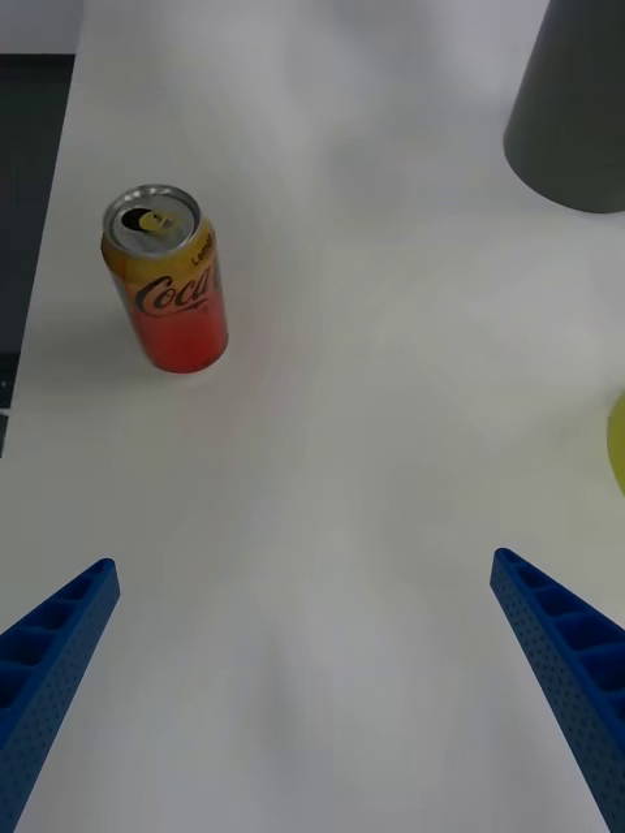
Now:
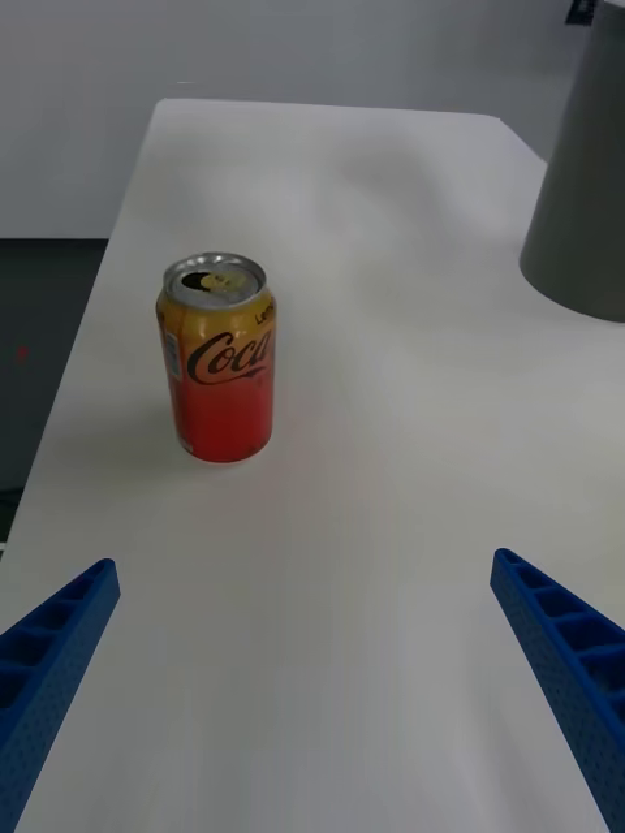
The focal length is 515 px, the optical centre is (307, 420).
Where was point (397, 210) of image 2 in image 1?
[384, 64]
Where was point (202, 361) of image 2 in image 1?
[147, 299]
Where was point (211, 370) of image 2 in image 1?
[157, 306]
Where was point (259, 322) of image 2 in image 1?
[197, 263]
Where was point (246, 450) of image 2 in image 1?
[201, 363]
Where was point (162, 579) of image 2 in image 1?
[129, 478]
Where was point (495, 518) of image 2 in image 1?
[420, 426]
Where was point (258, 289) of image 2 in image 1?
[194, 227]
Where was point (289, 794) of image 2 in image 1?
[225, 636]
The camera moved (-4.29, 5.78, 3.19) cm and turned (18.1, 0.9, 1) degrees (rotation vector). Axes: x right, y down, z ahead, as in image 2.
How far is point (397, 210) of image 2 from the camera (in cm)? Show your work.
In image 1: (384, 64)
Lens distortion: too large to triangulate
Depth: about 65.2 cm
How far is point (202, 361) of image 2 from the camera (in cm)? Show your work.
In image 1: (147, 299)
Lens distortion: small
With the camera's turn undone = (147, 299) rotated by (-18.1, -0.9, -1) degrees = (141, 467)
Parallax in y = 467 - 361 = 106 px
Pixels from centre = 467 - 420 = 47 px
Depth = (focal length * move down - pixels from centre * move ahead) / parallax = (515 * 5.78 - 47 * 3.19) / 106 = (2976.7 - 149.93) / 106 = 2826.77 / 106 = 26.7 cm
